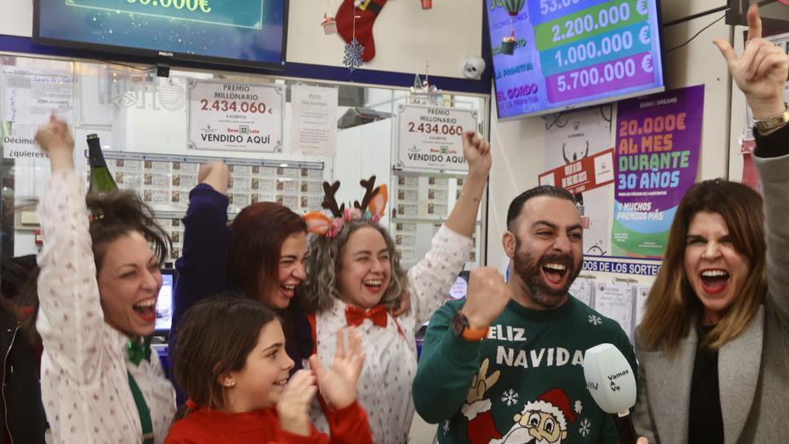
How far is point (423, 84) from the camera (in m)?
4.676
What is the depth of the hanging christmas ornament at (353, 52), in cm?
446.5
